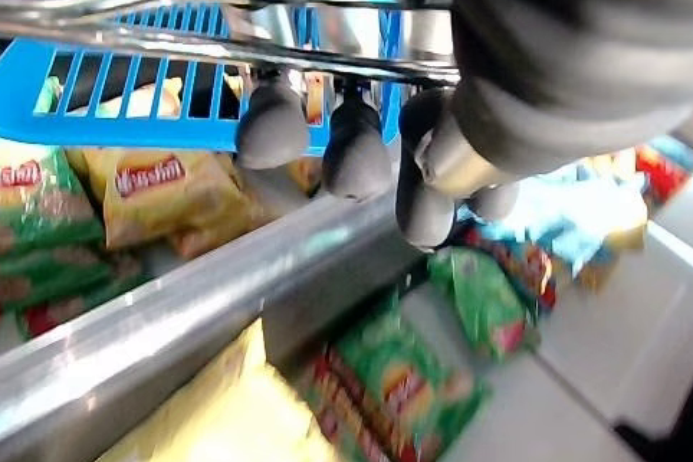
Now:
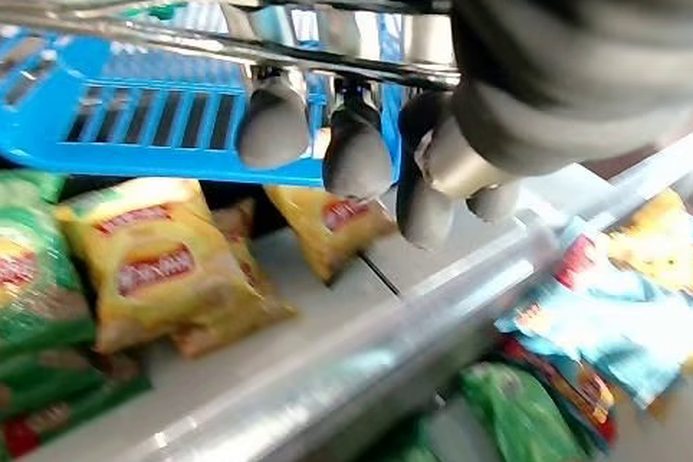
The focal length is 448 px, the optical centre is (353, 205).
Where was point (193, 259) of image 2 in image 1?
[183, 168]
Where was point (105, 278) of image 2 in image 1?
[106, 182]
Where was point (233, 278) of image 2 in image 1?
[222, 184]
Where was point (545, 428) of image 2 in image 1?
[497, 297]
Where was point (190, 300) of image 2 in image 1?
[184, 202]
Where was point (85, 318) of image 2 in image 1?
[91, 219]
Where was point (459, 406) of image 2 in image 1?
[426, 286]
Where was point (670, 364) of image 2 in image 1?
[598, 237]
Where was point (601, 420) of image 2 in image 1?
[543, 290]
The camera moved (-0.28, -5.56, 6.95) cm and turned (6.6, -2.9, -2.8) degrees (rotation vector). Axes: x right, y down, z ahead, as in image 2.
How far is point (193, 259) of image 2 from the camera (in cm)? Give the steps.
Same point in image 1: (183, 168)
Lens distortion: small
Without the rotation = (183, 168) rotated by (-6.6, 2.9, 2.8) degrees = (210, 212)
Shift in y = 212 - 259 = -47 px
Pixels from centre = 212 - 205 = 7 px
Depth = (focal length × move down - pixels from centre × move ahead) / shift = (448 × (-5.56) - 7 × 6.95) / (-47) = (-2490.88 - 48.65) / (-47) = -2539.53 / (-47) = 54.0 cm
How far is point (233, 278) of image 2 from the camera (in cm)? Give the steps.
Same point in image 1: (222, 184)
Lens distortion: small
Without the rotation = (222, 184) rotated by (-6.6, 2.9, 2.8) degrees = (246, 230)
Shift in y = 230 - 278 = -48 px
Pixels from centre = 230 - 205 = 25 px
Depth = (focal length × move down - pixels from centre × move ahead) / shift = (448 × (-5.56) - 25 × 6.95) / (-48) = (-2490.88 - 173.75) / (-48) = -2664.63 / (-48) = 55.5 cm
